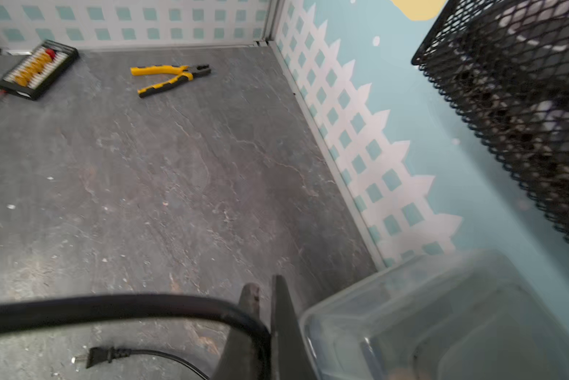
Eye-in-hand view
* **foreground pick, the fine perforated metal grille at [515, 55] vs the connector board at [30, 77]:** The fine perforated metal grille.
